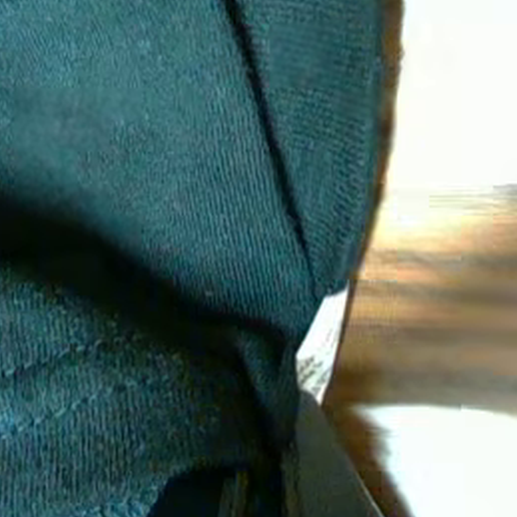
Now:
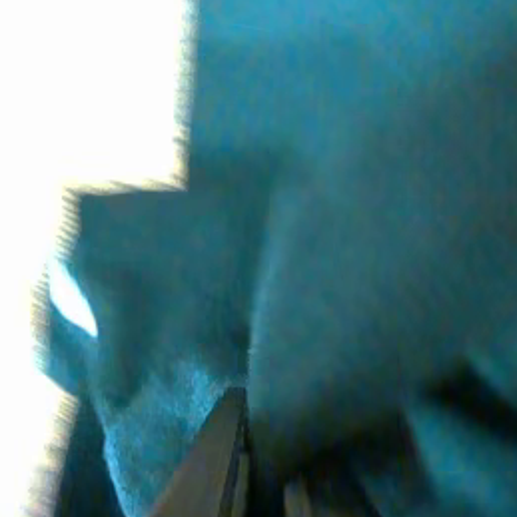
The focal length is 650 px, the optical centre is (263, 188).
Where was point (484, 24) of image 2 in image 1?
out of view
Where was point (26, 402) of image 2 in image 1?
out of view
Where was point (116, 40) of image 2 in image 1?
out of view
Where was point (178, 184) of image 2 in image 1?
out of view
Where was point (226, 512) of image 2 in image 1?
on the gripper
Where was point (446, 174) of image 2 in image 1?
out of view
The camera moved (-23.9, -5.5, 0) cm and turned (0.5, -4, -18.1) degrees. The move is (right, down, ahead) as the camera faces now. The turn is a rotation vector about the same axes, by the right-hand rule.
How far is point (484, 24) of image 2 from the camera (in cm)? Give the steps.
Match in image 1: out of view, so can't triangulate
Depth ≈ 17.6 cm
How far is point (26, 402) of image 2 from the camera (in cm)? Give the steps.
Match in image 1: out of view, so can't triangulate
Depth ≈ 33.7 cm
